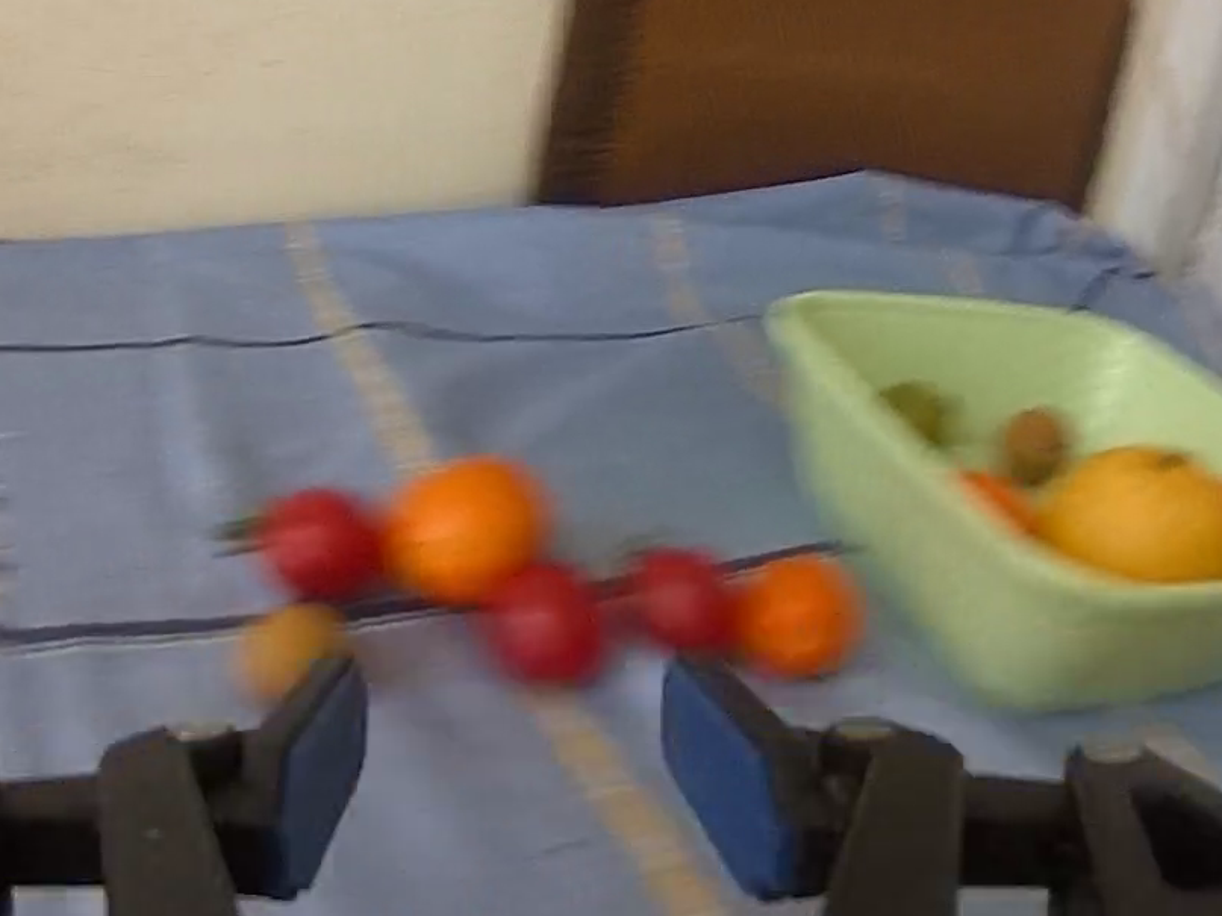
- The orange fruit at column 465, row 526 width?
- Just about 40 millimeters.
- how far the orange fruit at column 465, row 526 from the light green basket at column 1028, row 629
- About 137 millimeters apart.
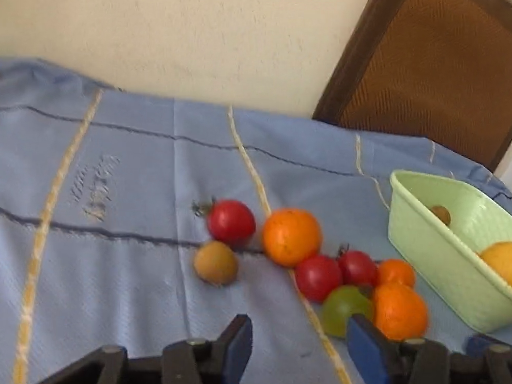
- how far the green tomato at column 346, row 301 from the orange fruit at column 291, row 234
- About 54 millimeters apart.
